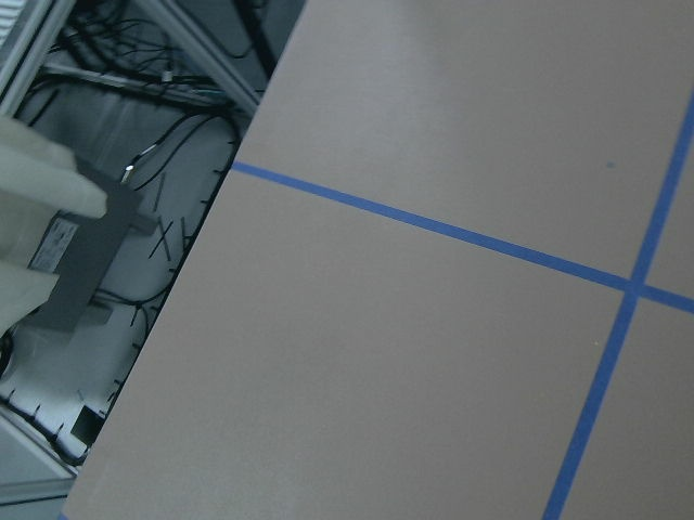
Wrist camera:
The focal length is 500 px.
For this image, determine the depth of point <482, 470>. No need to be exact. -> 36 cm
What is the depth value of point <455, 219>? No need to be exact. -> 44 cm
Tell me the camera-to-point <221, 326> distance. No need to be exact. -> 49 cm
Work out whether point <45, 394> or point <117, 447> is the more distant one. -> point <45, 394>
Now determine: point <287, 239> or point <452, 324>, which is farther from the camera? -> point <287, 239>
